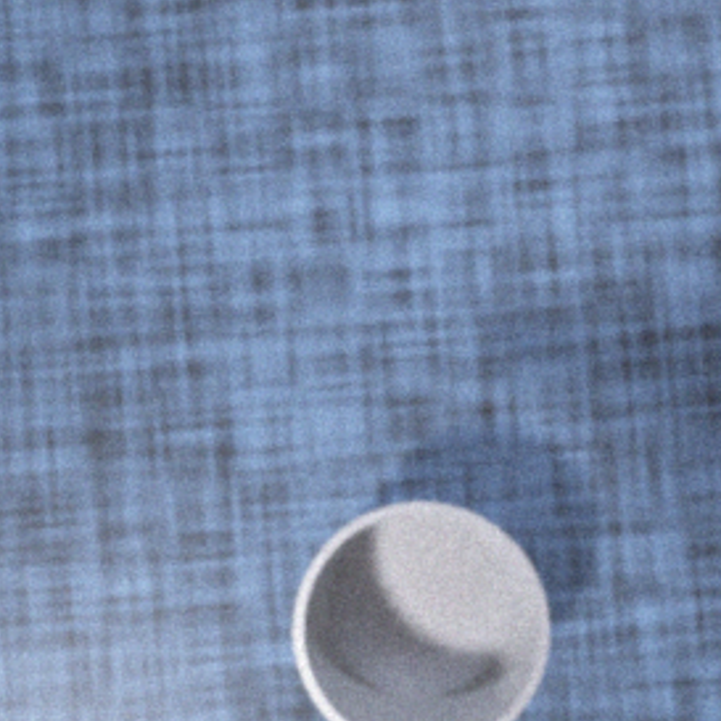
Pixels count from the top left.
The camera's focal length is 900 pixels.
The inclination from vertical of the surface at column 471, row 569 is 90°.
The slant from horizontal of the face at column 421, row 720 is 85°.
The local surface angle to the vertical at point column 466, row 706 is 6°.
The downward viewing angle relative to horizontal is 83°.
